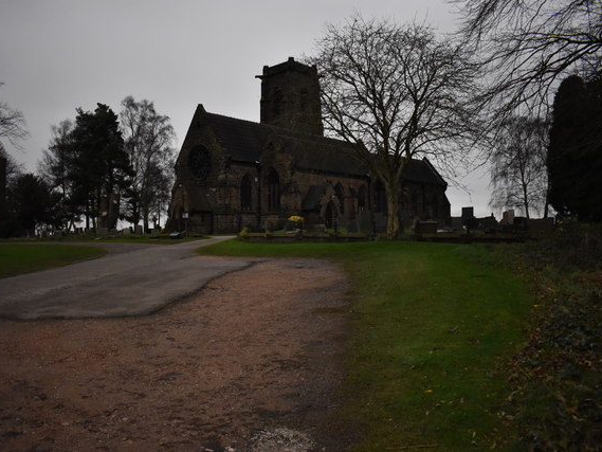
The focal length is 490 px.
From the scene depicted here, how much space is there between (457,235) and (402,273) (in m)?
11.2

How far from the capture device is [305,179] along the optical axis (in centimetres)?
4573

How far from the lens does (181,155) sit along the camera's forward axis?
48.7 m

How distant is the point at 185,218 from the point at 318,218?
11.2 metres

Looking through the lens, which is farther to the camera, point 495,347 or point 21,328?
point 21,328

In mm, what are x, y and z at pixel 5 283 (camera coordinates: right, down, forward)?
(-9489, 1834, 15728)

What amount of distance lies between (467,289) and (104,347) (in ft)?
26.8

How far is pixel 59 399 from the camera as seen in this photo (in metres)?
6.54

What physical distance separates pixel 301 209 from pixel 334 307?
32.0 meters

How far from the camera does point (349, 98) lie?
2580cm

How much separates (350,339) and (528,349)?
2.96m

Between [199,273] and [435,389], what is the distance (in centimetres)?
1169

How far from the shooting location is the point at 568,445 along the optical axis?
459 cm

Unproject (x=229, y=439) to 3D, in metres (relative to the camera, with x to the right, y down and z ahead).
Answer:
(-0.80, 2.39, 5.51)

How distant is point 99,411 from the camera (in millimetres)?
6220

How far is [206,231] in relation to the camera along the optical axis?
44.1 metres

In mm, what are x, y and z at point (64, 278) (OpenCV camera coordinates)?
(-7907, 1763, 16358)

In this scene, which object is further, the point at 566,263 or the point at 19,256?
the point at 19,256

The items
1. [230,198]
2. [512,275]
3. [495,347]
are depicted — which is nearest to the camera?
[495,347]

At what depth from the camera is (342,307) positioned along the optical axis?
11.5m

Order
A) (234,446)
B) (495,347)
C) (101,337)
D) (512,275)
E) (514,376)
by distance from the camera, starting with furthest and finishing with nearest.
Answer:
(512,275)
(101,337)
(495,347)
(514,376)
(234,446)

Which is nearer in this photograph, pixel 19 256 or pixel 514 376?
pixel 514 376

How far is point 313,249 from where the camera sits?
24015 millimetres
